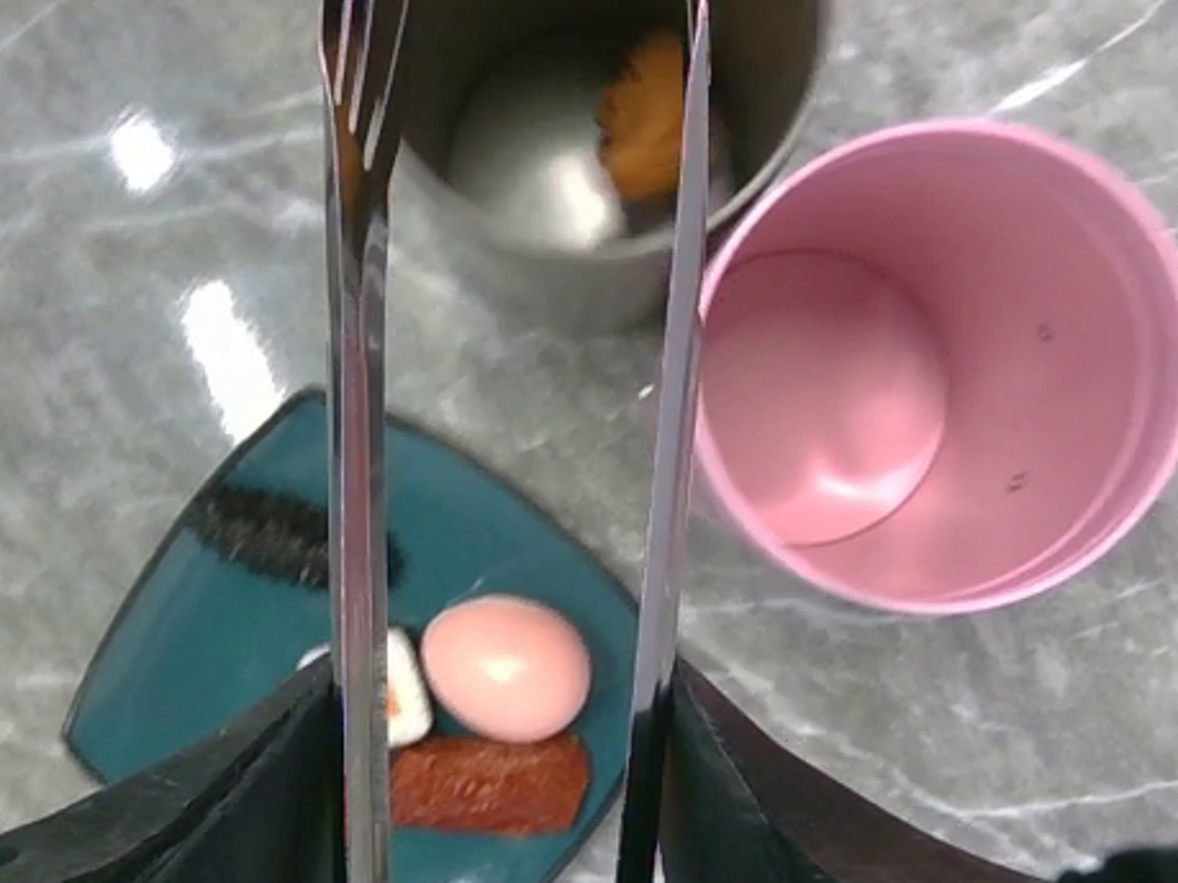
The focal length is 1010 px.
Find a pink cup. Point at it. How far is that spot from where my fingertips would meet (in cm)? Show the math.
Where the fingertips would meet: at (501, 677), depth ~ 14.9 cm
Pink cup: at (956, 340), depth ~ 33.5 cm
Forward = object depth - fingertip depth = 33.5 - 14.9 = 18.6 cm
Right of the fingertips ~ 14.4 cm
Down from the fingertips ~ -8.9 cm
Straight-line distance = sqrt(forward**2 + right**2 + down**2) = sqrt(18.6**2 + 14.4**2 + (-8.9)**2) = 25.2 cm
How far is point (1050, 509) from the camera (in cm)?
25.0
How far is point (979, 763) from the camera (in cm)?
37.6
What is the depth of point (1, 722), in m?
0.40
